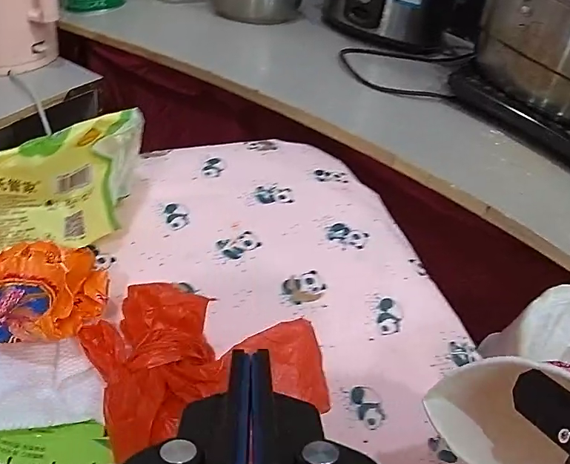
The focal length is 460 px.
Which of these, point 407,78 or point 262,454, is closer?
point 262,454

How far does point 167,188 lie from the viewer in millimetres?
425

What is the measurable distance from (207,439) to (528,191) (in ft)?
1.683

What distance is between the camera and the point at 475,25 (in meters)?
0.931

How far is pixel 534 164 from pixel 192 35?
0.547m

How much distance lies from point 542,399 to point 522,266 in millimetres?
366

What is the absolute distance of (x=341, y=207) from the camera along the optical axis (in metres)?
0.432

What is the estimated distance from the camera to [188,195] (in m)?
0.421

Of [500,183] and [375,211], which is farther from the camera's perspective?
[500,183]

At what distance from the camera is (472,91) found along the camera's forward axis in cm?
59.0

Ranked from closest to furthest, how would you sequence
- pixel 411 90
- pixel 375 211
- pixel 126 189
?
pixel 126 189 < pixel 375 211 < pixel 411 90

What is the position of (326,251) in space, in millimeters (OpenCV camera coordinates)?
(36, 16, 390)

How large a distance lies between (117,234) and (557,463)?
1.161ft

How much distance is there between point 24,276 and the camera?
0.283 m

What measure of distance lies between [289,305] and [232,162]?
0.187 metres

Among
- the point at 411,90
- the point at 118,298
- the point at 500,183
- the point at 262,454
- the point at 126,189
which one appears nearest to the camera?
the point at 262,454

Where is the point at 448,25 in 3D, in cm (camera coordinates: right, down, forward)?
(31.8, -39.4, 77.5)

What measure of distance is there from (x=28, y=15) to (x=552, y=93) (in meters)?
0.802

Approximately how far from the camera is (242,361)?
11.0cm

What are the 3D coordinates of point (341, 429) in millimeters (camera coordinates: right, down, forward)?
(38, 126, 274)

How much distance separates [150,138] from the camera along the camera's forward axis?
796 mm

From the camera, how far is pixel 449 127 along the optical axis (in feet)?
1.858
